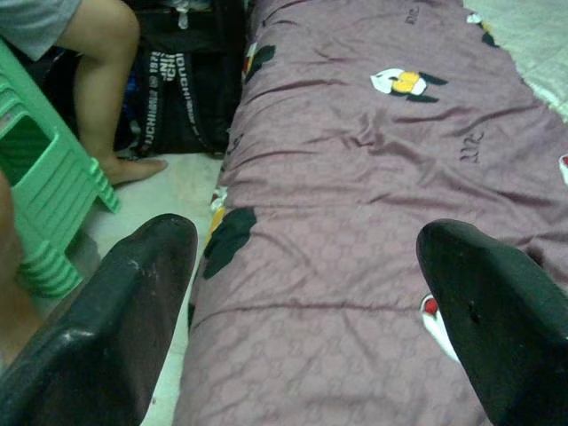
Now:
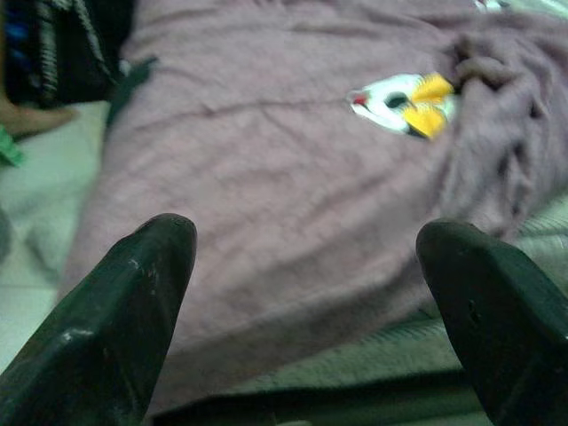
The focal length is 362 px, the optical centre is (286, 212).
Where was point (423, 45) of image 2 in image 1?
[498, 232]
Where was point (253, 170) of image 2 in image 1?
[328, 395]
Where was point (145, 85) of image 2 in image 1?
[241, 251]
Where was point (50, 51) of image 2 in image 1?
[153, 114]
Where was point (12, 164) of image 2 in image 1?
[110, 211]
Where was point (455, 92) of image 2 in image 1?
hidden
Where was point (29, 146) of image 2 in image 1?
[125, 195]
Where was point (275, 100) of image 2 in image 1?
[352, 301]
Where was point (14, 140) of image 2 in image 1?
[114, 189]
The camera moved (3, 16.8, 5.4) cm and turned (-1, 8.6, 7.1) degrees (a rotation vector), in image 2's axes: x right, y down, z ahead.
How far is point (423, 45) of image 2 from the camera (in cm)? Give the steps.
In image 1: (498, 232)
Lens distortion: small
With the camera's turn undone = (498, 232) rotated by (1, -8.6, -7.1) degrees = (431, 203)
Shift in y = 203 - 45 = 158 px
Pixels from centre = 203 - 212 = -9 px
Depth = (focal length * move down - pixels from centre * move ahead) / shift = (362 * 16.8 - (-9) * 5.4) / 158 = (6081.6 - (-48.6)) / 158 = 6130.2 / 158 = 38.8 cm
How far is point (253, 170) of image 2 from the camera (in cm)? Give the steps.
In image 1: (328, 395)
Lens distortion: small
With the camera's turn undone = (328, 395) rotated by (1, -8.6, -7.1) degrees = (295, 382)
Shift in y = 382 - 170 = 212 px
Pixels from centre = 382 - 212 = 170 px
Depth = (focal length * move down - pixels from centre * move ahead) / shift = (362 * 16.8 - 170 * 5.4) / 212 = (6081.6 - 918) / 212 = 5163.6 / 212 = 24.4 cm
